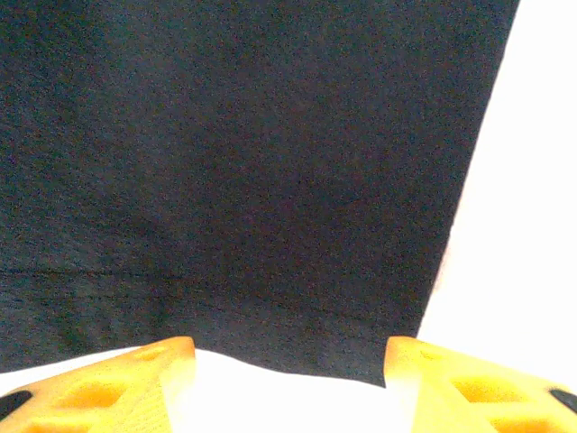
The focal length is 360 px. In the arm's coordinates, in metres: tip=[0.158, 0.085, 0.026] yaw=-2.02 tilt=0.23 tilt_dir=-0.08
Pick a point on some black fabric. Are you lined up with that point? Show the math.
Black fabric: pixel (233, 176)
Going straight down, the gripper lands at: (295, 317)
Error right in the image ~ -0.018 m
Error up in the image ~ 0.045 m
Image right, in the arm's axes = (cos(yaw), sin(yaw)) = (cos(-2.02), sin(-2.02)) = (-0.434, -0.901)
Image up, in the arm's axes = (-sin(yaw), cos(yaw)) = (0.901, -0.434)
Move = error right * image right + error up * image up = -0.018 * (-0.434, -0.901) + 0.045 * (0.901, -0.434) = (0.048, -0.003) m
Target = tip + move = (0.158, 0.085) + (0.048, -0.003) = (0.206, 0.082) m
Length of the move = sqrt(0.048**2 + (-0.003)**2) = 0.048 m
Lined up (within 0.02 m)? 0.048 >= 0.02, so no
